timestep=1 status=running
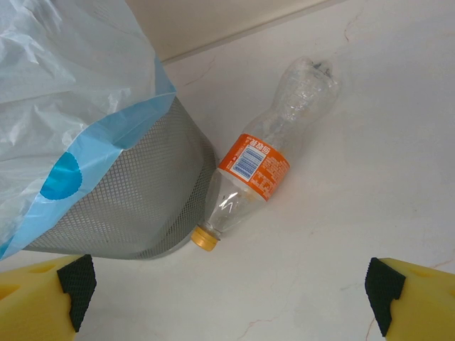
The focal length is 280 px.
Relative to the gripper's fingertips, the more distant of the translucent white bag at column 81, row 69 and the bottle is the bottle.
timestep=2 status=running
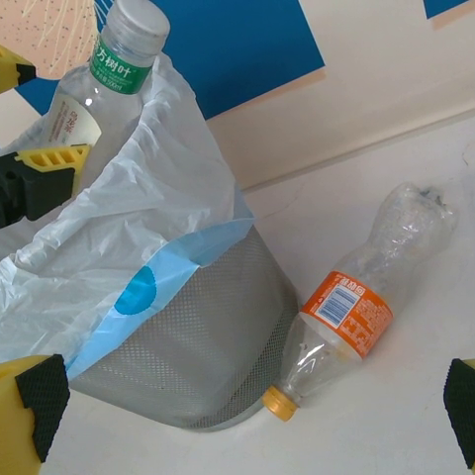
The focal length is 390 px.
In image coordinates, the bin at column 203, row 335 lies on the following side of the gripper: left.
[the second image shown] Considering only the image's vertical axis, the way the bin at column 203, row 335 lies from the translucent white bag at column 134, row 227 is down.
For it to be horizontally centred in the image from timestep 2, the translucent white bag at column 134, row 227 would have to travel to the right.
